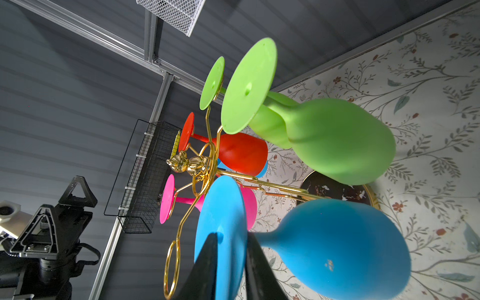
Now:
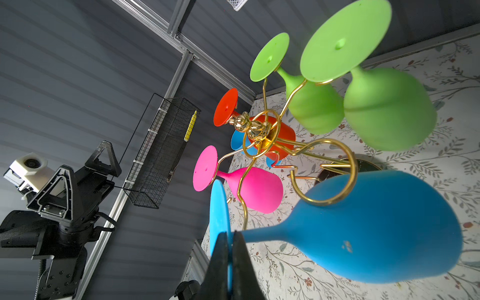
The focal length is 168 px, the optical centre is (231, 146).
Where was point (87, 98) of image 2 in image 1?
[75, 134]
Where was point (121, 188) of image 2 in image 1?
[115, 216]
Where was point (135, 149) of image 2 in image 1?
[126, 175]
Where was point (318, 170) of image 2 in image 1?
[300, 178]
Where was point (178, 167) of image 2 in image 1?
hidden
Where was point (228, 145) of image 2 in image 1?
hidden
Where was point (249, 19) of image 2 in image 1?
[214, 36]
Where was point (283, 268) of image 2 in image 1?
hidden
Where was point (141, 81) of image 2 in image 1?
[125, 109]
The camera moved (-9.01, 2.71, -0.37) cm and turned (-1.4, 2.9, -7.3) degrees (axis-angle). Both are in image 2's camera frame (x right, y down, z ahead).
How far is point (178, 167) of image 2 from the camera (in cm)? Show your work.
Same point in image 1: hidden, so can't triangulate
Depth ≈ 75.4 cm
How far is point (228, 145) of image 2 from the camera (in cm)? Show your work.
Same point in image 1: hidden, so can't triangulate
Depth ≈ 88.0 cm
